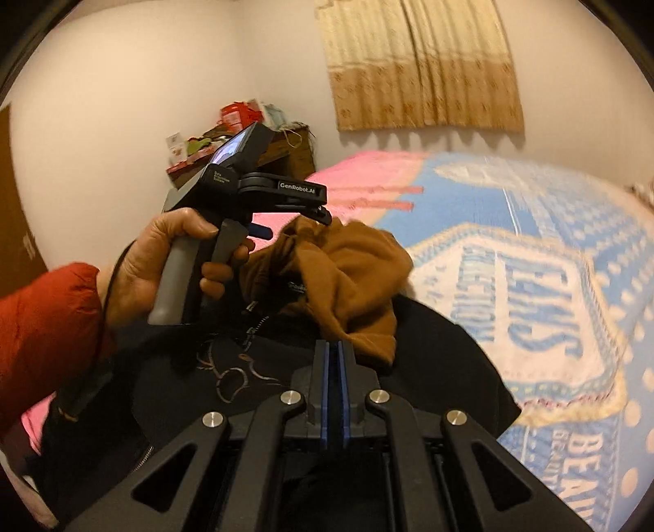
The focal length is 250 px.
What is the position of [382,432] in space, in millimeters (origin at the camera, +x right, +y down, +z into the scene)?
(15, 46, 64)

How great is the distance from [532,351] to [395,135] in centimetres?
197.5

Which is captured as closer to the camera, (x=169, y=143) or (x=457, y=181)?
(x=457, y=181)

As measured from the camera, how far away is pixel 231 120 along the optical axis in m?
1.687

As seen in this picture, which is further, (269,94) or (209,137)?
(269,94)

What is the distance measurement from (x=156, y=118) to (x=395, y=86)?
71.66 inches

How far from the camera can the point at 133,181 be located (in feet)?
4.160

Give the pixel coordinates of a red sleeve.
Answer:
(44, 335)

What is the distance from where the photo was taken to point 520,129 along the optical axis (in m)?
1.115

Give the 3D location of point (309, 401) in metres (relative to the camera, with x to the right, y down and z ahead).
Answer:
(-0.007, 0.040, 0.076)

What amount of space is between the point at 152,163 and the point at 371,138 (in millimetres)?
1747

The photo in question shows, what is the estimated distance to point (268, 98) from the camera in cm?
195.4

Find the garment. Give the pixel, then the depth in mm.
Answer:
(429,348), 185 mm

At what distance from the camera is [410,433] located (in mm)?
59

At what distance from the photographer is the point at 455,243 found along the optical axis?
336mm

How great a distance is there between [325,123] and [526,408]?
231.2 centimetres

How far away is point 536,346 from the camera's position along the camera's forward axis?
17.2cm

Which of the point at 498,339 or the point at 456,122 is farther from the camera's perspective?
the point at 456,122

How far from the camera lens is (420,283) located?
279 mm
